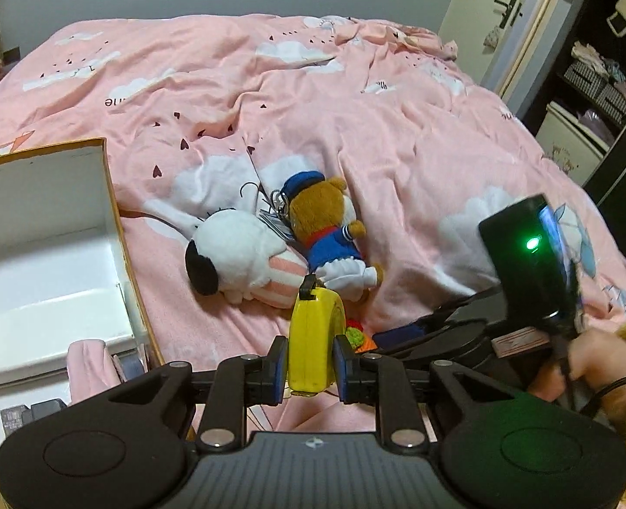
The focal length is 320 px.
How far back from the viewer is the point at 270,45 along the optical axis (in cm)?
61.9

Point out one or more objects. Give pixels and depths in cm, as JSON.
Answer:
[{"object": "white plush dog", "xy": [239, 258], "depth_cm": 26.1}, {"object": "yellow tape measure", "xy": [313, 336], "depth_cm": 14.8}, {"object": "open box", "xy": [115, 219], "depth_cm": 20.0}, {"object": "white inner tray", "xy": [52, 323], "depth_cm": 21.1}, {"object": "pink duvet", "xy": [356, 118], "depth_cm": 36.8}, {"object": "pink cloth", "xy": [91, 366], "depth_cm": 15.5}]

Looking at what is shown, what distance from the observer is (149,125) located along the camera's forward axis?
35.2 cm

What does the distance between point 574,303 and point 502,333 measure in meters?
0.046

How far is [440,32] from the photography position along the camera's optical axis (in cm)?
197.7

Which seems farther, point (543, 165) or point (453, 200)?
point (543, 165)

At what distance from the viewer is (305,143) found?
1.160ft

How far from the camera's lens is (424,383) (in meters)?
0.092

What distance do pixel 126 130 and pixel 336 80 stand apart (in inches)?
18.13

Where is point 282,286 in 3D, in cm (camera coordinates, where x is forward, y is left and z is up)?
(27.8, 2.6, -2.7)

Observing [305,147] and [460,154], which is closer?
[460,154]

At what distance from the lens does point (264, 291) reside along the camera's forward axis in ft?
0.914

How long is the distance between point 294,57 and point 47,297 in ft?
2.165

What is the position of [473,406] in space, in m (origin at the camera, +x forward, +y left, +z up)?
(0.065, -0.038, -0.036)

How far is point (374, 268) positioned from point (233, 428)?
0.779 feet

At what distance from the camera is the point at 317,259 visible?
0.278m

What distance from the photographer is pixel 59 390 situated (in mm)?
190

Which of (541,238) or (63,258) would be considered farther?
(63,258)
